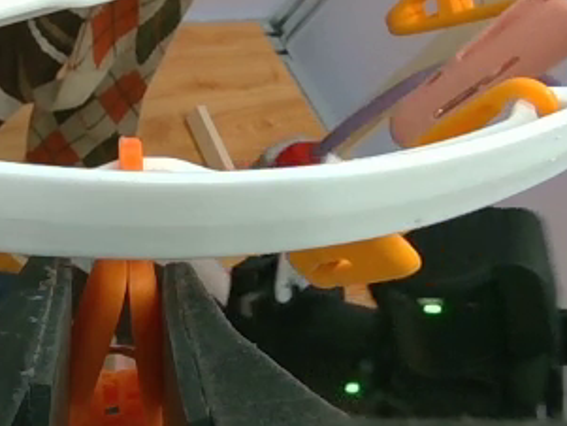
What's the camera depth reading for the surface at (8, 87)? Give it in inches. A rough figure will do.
19 inches.

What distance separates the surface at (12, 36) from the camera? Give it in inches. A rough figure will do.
18 inches.

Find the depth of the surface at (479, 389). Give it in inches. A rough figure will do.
15 inches.

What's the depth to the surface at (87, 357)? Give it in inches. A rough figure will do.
5 inches.

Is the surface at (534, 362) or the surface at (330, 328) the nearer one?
The surface at (534, 362).

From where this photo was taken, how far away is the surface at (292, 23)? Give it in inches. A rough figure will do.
43 inches.

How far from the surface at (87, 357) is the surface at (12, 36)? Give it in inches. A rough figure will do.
14 inches.

